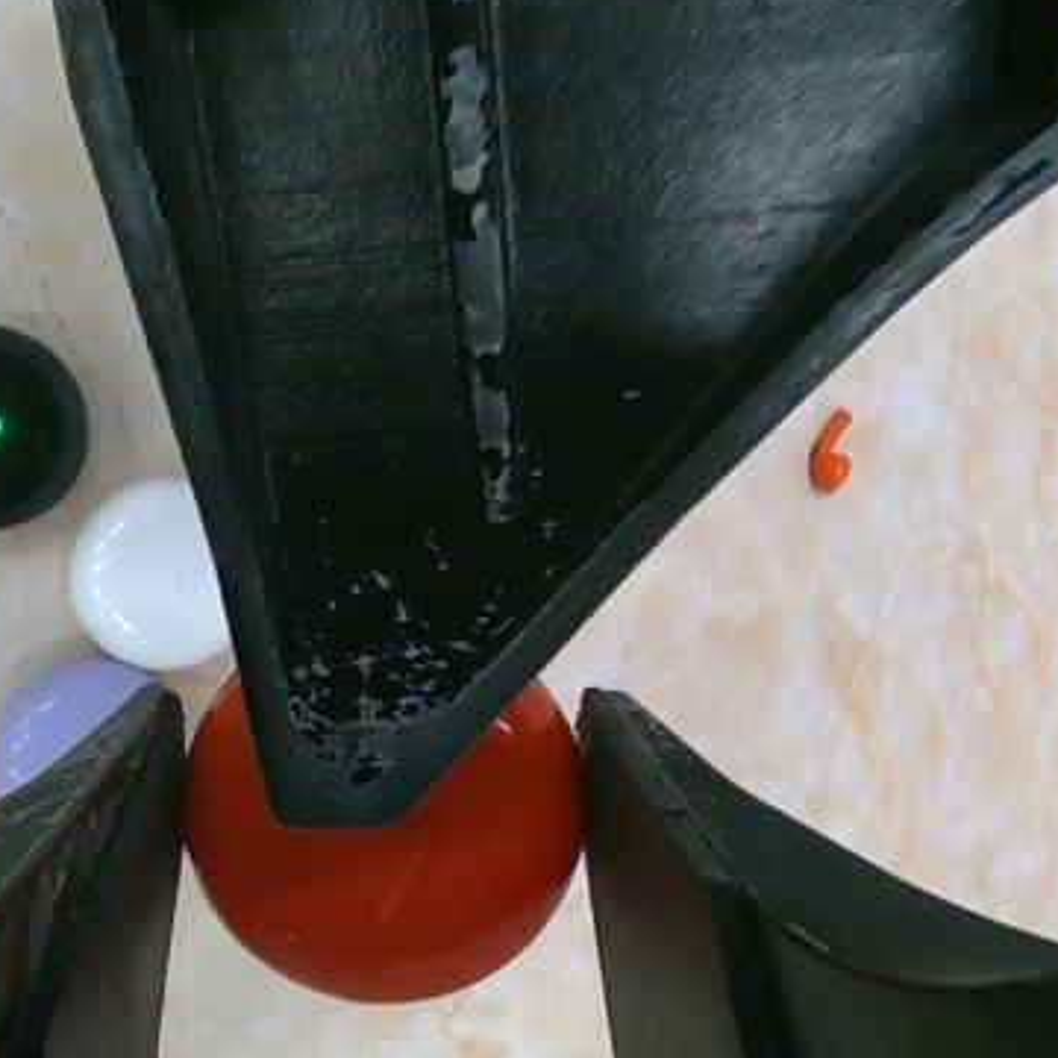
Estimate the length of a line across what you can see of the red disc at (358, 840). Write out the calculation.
Physical span ≈ 4.6 cm
Endpoints: (189, 839), (580, 843)
Span in pixels = √((580 − 189)² + (843 − 839)²) = 391 px
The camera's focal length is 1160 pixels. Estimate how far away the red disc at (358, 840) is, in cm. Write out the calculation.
Depth = focal length × physical span / span in pixels = 1160 × 4.6 / 391 = 13.6 cm
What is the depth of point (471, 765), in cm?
13.1
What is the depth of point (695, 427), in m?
0.086
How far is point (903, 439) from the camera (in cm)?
46.3
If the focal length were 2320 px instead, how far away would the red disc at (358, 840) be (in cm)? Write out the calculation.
Depth = focal length × physical span / span in pixels = 2320 × 4.6 / 391 = 27.3 cm
